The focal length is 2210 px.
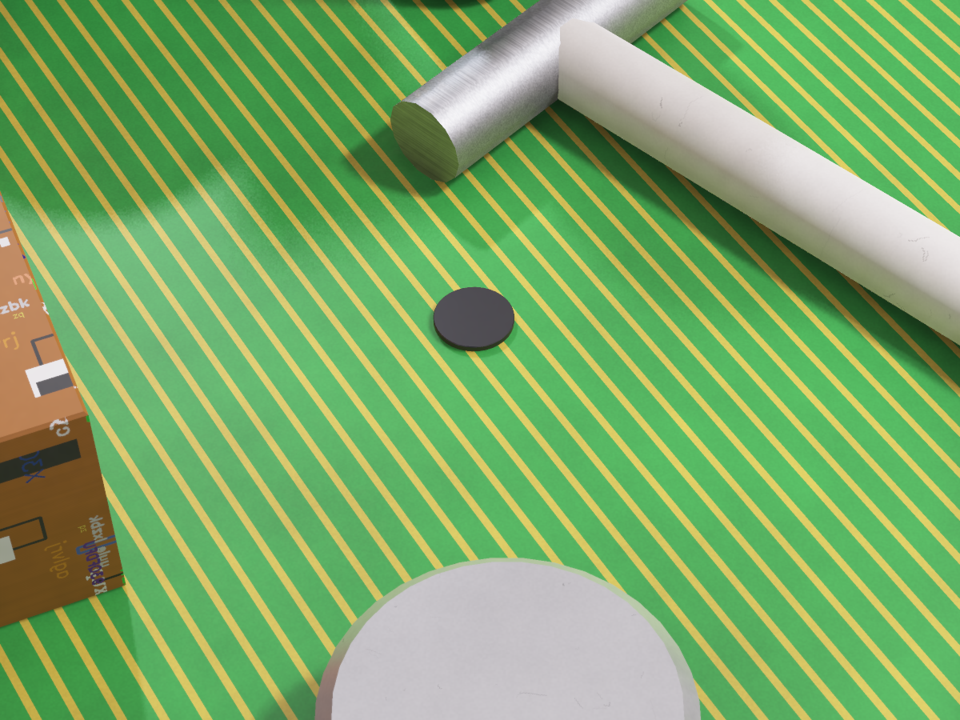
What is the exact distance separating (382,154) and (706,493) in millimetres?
151

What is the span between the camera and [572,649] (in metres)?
0.493

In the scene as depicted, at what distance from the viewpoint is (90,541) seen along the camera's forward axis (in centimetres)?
52.8

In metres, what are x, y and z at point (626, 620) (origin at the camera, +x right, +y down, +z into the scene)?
(0.033, 0.059, 0.498)

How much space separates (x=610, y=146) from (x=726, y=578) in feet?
0.510

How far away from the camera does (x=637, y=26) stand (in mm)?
661

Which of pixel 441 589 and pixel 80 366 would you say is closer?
pixel 441 589

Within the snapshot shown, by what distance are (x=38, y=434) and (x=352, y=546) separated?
0.312 feet

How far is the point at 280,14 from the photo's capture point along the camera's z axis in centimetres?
68.6

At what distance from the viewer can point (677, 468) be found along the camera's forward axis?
570 millimetres

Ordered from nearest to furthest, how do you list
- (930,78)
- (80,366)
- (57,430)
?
1. (57,430)
2. (80,366)
3. (930,78)

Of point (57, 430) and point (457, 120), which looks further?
point (457, 120)

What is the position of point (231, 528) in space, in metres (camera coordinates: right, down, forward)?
(-0.063, 0.042, 0.558)

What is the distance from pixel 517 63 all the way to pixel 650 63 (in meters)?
0.038

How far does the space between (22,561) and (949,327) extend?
246 mm

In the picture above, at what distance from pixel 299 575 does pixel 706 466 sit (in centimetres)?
10.8

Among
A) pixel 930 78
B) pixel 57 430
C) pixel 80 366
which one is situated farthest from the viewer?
pixel 930 78

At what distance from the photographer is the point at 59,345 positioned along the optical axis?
0.509 metres

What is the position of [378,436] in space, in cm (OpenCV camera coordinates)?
(-2.7, 2.0, 57.7)

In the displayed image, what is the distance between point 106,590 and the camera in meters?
0.545

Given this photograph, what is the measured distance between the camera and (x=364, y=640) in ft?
1.622

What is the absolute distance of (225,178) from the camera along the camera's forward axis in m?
0.640
